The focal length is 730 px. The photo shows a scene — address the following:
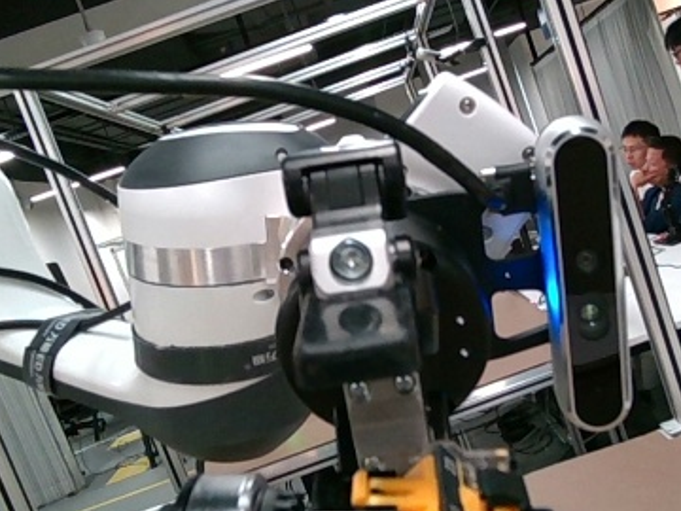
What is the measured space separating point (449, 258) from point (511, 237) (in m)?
0.024

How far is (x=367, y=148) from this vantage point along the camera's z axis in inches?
6.74

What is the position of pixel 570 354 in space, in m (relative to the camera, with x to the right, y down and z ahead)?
(0.059, 0.026, 0.183)

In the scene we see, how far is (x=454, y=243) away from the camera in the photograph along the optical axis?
0.647ft

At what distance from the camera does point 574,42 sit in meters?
1.224

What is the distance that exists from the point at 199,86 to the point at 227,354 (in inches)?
4.20

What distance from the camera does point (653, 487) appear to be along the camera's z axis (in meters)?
1.077

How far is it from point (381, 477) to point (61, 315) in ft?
0.903

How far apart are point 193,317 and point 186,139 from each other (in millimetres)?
67

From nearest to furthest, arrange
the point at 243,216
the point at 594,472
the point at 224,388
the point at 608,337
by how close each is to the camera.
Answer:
1. the point at 608,337
2. the point at 243,216
3. the point at 224,388
4. the point at 594,472

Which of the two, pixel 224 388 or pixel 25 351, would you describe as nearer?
pixel 224 388

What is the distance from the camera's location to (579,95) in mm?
1219

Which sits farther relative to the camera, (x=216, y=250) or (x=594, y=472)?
(x=594, y=472)

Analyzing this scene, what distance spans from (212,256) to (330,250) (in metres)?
0.127

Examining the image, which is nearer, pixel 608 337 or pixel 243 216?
pixel 608 337

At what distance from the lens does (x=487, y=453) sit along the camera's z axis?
0.484ft

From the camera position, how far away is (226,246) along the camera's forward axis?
0.883 feet

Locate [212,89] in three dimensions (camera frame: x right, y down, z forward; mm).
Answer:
(-37, -48, 220)

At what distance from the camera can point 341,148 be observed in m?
0.170

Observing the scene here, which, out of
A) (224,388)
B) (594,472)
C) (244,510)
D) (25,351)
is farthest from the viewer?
(594,472)

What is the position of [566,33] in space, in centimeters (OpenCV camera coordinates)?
(38.6, -38.0, 122.5)

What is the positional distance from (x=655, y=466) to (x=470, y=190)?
110.9cm

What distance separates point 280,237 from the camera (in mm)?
258
